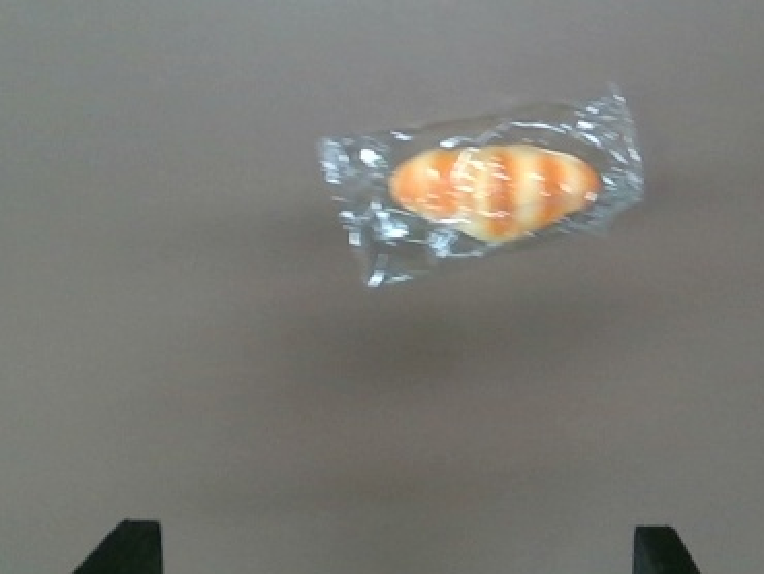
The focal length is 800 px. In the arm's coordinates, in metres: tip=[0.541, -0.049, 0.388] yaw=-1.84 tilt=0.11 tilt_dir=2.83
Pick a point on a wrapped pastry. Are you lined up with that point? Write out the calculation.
Wrapped pastry: pixel (492, 188)
Where the gripper would land: (432, 158)
Error right in the picture: about 0.039 m
Error up in the picture: about -0.018 m
Picture right, in the arm's axes = (cos(yaw), sin(yaw)) = (cos(-1.84), sin(-1.84)) = (-0.266, -0.964)
Picture up, in the arm's axes = (-sin(yaw), cos(yaw)) = (0.964, -0.266)
Move = error right * picture right + error up * picture up = 0.039 * (-0.266, -0.964) + (-0.018) * (0.964, -0.266) = (-0.028, -0.033) m
Target = tip + move = (0.541, -0.049) + (-0.028, -0.033) = (0.513, -0.082) m
Distance to move = sqrt((-0.028)^2 + (-0.033)^2) = 0.043 m
Lined up (within 0.02 m)? 0.043 >= 0.02, so no
